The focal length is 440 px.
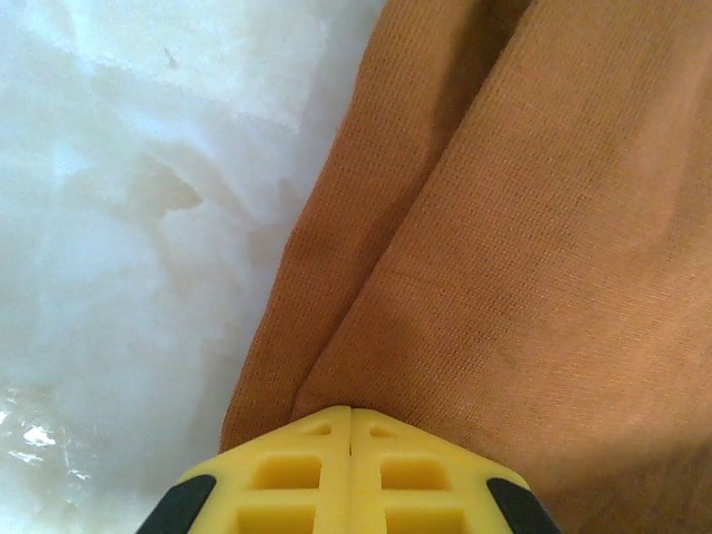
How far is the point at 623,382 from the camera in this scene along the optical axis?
11.8 cm

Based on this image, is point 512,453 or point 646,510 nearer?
point 512,453

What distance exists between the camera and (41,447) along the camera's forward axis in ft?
0.285

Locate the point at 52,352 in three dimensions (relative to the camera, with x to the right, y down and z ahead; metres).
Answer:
(-0.058, 0.016, 0.085)

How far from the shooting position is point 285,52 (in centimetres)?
8.9

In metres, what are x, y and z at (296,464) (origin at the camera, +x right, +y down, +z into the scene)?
(-0.009, 0.032, 0.073)

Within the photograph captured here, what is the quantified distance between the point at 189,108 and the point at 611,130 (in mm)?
91

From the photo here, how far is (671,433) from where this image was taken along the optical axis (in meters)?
0.131

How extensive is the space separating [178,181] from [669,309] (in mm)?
127

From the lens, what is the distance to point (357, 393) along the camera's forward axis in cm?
9.7

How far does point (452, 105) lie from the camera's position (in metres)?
0.094

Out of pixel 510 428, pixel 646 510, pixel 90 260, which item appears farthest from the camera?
pixel 646 510

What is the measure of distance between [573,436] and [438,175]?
3.21 inches

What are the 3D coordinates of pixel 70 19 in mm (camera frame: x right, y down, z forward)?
(-50, -45, 78)

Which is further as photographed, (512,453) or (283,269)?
(512,453)

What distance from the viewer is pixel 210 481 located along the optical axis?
64 mm

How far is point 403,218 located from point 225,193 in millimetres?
38

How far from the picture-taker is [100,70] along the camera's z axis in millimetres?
81

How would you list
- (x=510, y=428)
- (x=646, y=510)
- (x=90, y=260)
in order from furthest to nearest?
1. (x=646, y=510)
2. (x=510, y=428)
3. (x=90, y=260)

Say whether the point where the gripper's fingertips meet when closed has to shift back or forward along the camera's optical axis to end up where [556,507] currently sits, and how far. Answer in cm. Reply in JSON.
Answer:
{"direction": "forward", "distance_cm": 3.1}

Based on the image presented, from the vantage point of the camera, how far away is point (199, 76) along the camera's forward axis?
8.5 cm

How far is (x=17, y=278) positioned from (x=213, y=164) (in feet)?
0.139

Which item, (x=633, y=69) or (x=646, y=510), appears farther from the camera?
(x=646, y=510)

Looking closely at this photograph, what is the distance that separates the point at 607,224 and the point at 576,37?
0.138ft

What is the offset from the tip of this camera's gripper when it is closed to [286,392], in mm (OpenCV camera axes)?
(-14, -8, 1)

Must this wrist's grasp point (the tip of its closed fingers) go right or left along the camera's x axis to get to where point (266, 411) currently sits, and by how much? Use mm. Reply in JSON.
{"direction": "left", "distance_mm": 19}

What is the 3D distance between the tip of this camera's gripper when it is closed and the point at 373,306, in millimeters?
27
